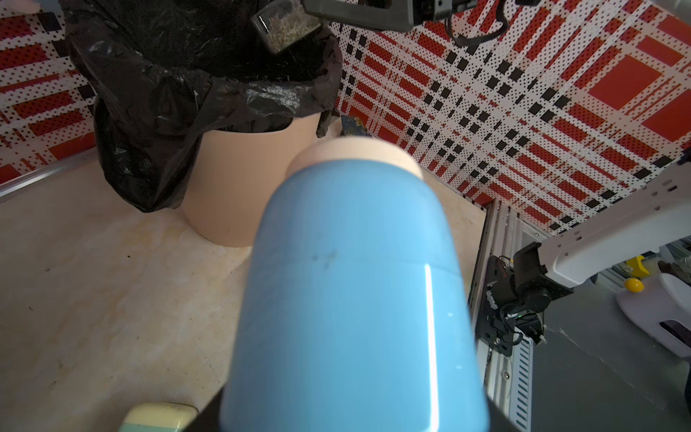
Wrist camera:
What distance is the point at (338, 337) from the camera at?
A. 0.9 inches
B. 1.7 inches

B.

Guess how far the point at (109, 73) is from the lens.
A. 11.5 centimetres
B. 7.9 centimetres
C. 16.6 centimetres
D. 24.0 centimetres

C.

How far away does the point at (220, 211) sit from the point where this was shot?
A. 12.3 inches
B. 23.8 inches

A.

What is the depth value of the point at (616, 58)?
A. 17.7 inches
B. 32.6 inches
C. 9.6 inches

A.

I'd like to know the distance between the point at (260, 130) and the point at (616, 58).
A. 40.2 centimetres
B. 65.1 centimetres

B.

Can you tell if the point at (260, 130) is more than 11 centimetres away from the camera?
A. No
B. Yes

B.

